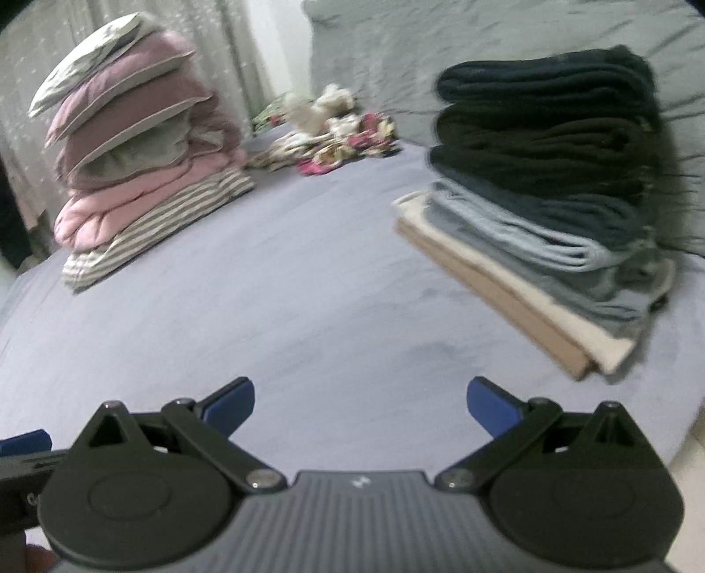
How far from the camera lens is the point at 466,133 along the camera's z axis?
1.029ft

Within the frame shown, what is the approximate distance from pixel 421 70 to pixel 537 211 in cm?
64.4

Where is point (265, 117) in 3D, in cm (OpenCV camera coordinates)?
(-62.8, -122.4, 187.1)

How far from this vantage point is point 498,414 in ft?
0.331

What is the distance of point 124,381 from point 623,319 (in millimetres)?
646

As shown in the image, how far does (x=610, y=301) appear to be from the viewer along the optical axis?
23.4cm

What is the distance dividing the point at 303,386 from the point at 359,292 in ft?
0.493

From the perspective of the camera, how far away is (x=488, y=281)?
365 millimetres

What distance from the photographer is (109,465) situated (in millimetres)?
47

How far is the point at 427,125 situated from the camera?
2.423 ft

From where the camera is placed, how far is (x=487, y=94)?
27.3cm

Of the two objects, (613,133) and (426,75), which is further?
(426,75)

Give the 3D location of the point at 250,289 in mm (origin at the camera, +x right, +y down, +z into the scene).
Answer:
(-173, -20, 499)

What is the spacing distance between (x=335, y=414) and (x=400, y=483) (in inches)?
10.79

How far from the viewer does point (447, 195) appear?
0.383 m

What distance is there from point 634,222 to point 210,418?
32.9 centimetres

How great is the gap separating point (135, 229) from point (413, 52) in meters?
0.872

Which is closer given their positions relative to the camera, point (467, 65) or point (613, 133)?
point (613, 133)

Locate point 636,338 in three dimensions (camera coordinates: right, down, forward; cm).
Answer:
(27.4, 3.6, 23.7)

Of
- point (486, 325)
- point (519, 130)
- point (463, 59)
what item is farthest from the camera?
point (463, 59)

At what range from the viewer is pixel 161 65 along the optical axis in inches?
19.50

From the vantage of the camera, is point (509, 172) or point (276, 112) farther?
point (276, 112)

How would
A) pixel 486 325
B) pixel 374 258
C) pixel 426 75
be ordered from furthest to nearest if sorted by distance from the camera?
pixel 426 75, pixel 374 258, pixel 486 325
